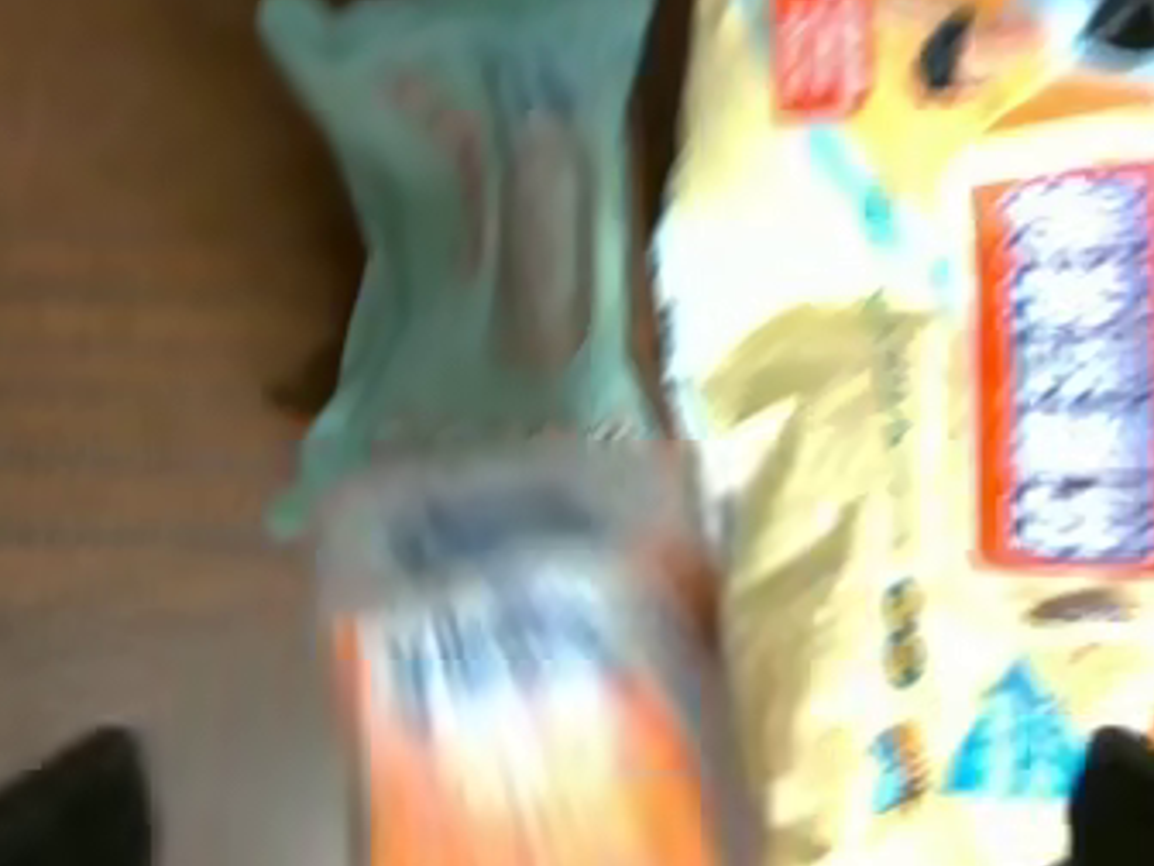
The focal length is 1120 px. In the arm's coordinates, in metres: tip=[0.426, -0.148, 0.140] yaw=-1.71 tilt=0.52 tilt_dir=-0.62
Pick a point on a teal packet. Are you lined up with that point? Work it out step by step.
Teal packet: pixel (465, 73)
Going straight down, the gripper lands at: (416, 557)
Error right in the picture ≈ 0.003 m
Error up in the picture ≈ 0.091 m
Picture right, in the arm's axes = (cos(yaw), sin(yaw)) = (cos(-1.71), sin(-1.71)) = (-0.139, -0.990)
Picture up, in the arm's axes = (-sin(yaw), cos(yaw)) = (0.990, -0.139)
Move = error right × picture right + error up × picture up = 0.003 × (-0.139, -0.990) + 0.091 × (0.990, -0.139) = (0.090, -0.016) m
Target = tip + move = (0.426, -0.148) + (0.090, -0.016) = (0.516, -0.164) m
Distance to move = √(0.090² + (-0.016)²) = 0.091 m
Lined up (within 0.02 m)? 0.091 ≥ 0.02, so no
